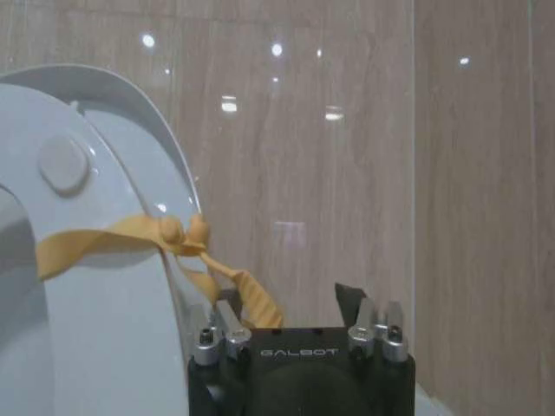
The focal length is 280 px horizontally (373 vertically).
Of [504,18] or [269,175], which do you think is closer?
[504,18]

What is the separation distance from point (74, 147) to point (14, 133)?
0.049 m

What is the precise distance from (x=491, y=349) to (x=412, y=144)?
11.84 inches

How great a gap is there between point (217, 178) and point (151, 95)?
17.8 centimetres

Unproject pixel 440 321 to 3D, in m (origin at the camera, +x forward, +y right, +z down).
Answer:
(0.440, 0.258, 0.131)

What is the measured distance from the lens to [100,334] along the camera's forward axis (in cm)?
17.0

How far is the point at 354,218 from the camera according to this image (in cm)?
51.8

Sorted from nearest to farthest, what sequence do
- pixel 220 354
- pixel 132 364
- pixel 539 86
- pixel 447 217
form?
1. pixel 220 354
2. pixel 132 364
3. pixel 539 86
4. pixel 447 217

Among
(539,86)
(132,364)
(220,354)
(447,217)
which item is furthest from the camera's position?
(447,217)

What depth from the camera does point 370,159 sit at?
53.3 centimetres

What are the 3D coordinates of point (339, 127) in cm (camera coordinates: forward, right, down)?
(54.1, 11.7, -12.3)

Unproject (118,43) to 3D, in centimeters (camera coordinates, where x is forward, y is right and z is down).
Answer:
(54.0, -31.4, -24.6)

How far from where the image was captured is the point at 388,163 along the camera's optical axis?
532 mm

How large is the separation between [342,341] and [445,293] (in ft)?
1.263

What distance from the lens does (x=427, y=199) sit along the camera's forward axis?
49.6 centimetres

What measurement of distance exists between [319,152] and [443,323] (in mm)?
301

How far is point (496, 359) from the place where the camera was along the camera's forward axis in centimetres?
32.9

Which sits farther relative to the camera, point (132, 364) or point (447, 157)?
point (447, 157)

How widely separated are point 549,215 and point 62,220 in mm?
420

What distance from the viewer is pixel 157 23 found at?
54.7 centimetres

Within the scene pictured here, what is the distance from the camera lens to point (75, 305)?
17.2 cm

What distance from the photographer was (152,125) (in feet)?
0.960
